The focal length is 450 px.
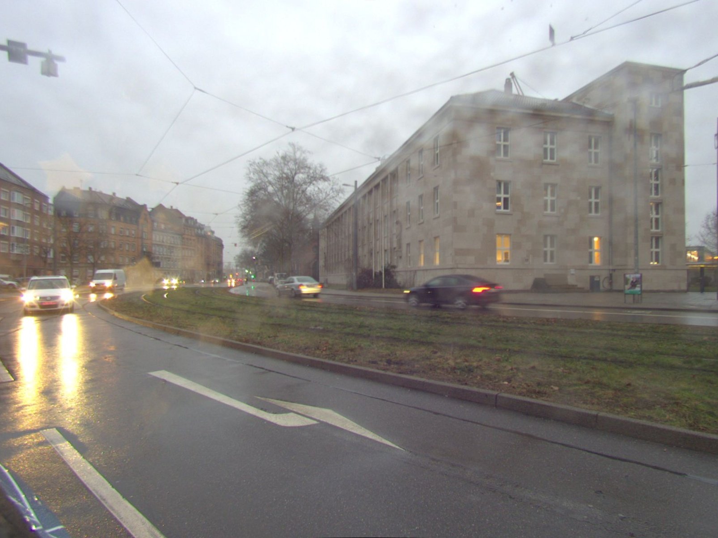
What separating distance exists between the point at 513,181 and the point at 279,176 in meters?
36.3

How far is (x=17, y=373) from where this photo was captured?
23.3ft

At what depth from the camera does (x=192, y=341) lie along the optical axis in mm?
10156

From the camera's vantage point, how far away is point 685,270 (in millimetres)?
30678

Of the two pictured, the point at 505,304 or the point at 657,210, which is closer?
the point at 505,304

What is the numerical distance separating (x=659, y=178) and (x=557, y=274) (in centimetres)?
990

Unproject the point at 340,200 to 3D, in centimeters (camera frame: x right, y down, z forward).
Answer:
(-228, -829, 5578)

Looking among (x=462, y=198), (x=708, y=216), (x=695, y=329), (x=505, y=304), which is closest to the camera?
(x=695, y=329)

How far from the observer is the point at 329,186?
53.1 meters

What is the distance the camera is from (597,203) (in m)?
32.0

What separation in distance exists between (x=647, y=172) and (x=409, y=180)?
58.3ft

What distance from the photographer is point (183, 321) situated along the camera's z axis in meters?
14.3

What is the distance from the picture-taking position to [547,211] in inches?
1282

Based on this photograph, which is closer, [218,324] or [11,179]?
[218,324]

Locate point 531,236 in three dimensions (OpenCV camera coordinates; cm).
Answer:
(1172, -211, 3001)

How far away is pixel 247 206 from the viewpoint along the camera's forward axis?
194 feet

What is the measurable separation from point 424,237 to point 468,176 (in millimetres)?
6431

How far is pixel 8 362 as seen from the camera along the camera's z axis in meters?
8.11

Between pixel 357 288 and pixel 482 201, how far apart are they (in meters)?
12.8

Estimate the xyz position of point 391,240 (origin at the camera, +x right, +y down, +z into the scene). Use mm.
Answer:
(3201, -2748, 43912)

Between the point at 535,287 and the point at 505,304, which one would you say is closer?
the point at 505,304

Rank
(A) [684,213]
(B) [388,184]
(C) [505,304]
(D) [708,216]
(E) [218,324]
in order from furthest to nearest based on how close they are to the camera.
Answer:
(D) [708,216]
(B) [388,184]
(A) [684,213]
(C) [505,304]
(E) [218,324]

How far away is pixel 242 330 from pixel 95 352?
3.36 meters
